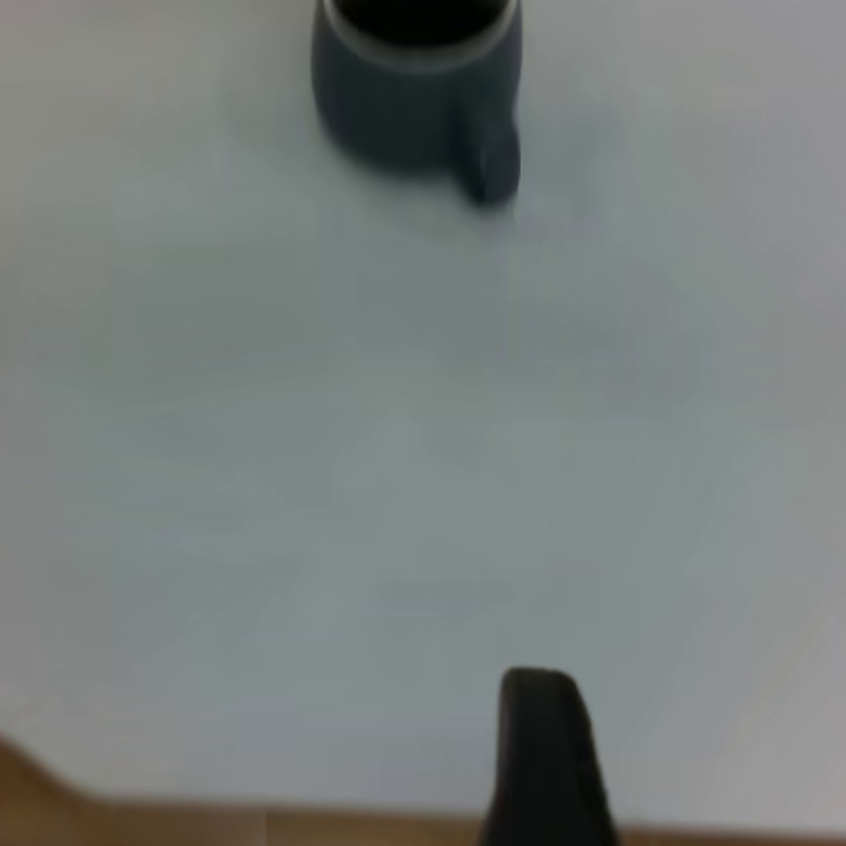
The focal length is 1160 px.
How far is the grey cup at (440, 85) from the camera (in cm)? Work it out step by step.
Real span: about 8.9 cm
Endpoints: (312, 85), (517, 85)
Span in pixels = 517 - 312 = 205 px
Distance = focal length * real span / span in pixels = 1160 * 8.9 / 205 = 50.4 cm
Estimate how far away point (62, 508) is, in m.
0.490
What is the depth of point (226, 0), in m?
0.580
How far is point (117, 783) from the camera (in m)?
0.456
